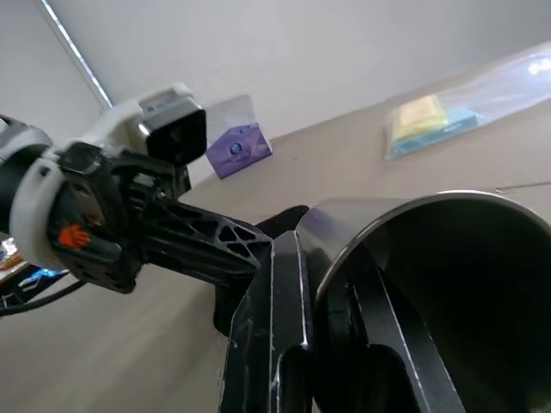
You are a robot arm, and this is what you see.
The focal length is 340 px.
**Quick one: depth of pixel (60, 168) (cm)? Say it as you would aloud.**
thirteen centimetres

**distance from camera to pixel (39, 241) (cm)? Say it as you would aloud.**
fourteen centimetres

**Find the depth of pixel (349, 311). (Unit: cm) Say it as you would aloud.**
six centimetres

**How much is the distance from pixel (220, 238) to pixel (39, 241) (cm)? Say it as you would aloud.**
eight centimetres

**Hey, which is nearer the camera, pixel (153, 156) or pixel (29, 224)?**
pixel (29, 224)

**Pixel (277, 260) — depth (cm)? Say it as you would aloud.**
seven centimetres

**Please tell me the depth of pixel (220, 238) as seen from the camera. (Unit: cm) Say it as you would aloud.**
fifteen centimetres

